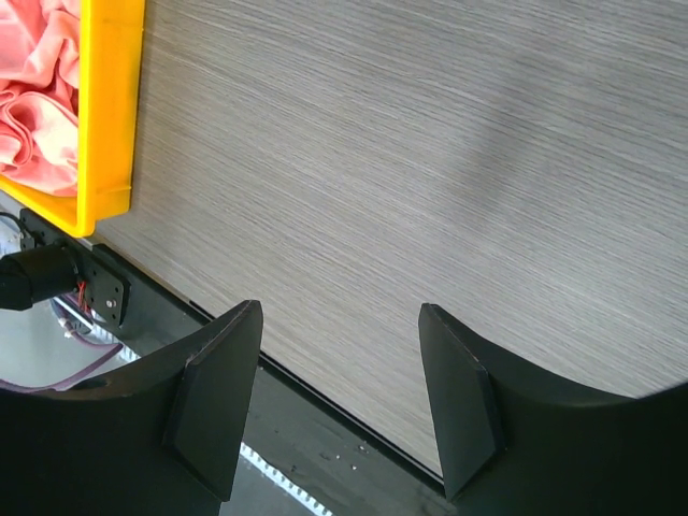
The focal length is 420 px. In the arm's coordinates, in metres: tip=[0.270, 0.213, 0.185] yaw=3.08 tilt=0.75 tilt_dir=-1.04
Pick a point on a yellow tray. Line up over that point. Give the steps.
Yellow tray: at (111, 22)
Spot straight below the gripper: (454, 226)
Offset right in the picture ≈ -0.277 m
Offset up in the picture ≈ 0.149 m
Picture right, in the arm's axes = (cos(yaw), sin(yaw)) = (cos(3.08), sin(3.08)) = (-0.998, 0.062)
Picture up, in the arm's axes = (-sin(yaw), cos(yaw)) = (-0.062, -0.998)
Move = offset right × picture right + offset up × picture up = -0.277 × (-0.998, 0.062) + 0.149 × (-0.062, -0.998) = (0.267, -0.166) m
New position = tip + move = (0.270, 0.213) + (0.267, -0.166) = (0.537, 0.047) m
Distance to move = √(0.267² + (-0.166)²) = 0.314 m
Lined up before the move (within 0.02 m)? 0.314 ≥ 0.02, so no
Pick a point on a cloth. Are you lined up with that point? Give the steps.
Cloth: at (39, 29)
Spot straight below the gripper: (454, 226)
Offset right in the picture ≈ -0.397 m
Offset up in the picture ≈ 0.158 m
Picture right, in the arm's axes = (cos(yaw), sin(yaw)) = (cos(3.08), sin(3.08)) = (-0.998, 0.062)
Picture up, in the arm's axes = (-sin(yaw), cos(yaw)) = (-0.062, -0.998)
Move = offset right × picture right + offset up × picture up = -0.397 × (-0.998, 0.062) + 0.158 × (-0.062, -0.998) = (0.386, -0.182) m
New position = tip + move = (0.270, 0.213) + (0.386, -0.182) = (0.656, 0.031) m
Distance to move = √(0.386² + (-0.182)²) = 0.427 m
Lined up (within 0.02 m)? 0.427 ≥ 0.02, so no
